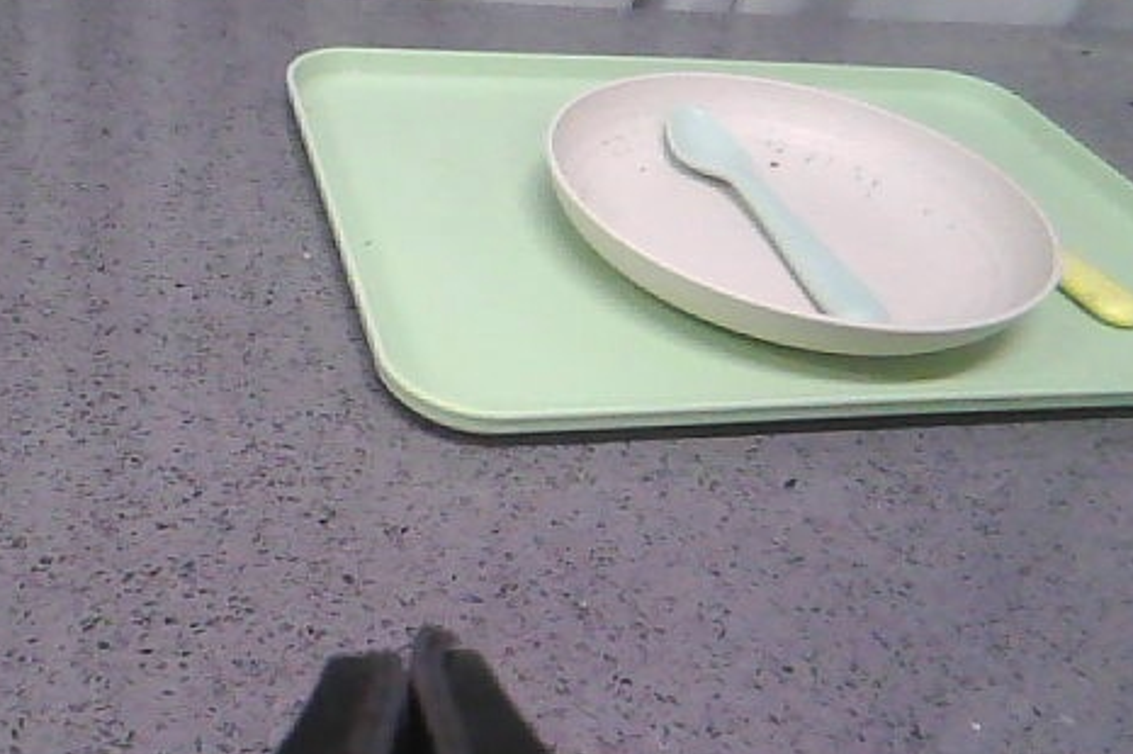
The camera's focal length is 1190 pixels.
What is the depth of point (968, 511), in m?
0.377
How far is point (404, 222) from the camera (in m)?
0.465
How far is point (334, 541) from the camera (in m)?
0.332
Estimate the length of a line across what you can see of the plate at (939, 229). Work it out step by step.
Real size ≈ 19.2 cm
Edges: (551, 166), (1059, 268)
Apparent size = √((1059 − 551)² + (268 − 166)²) = 518 px
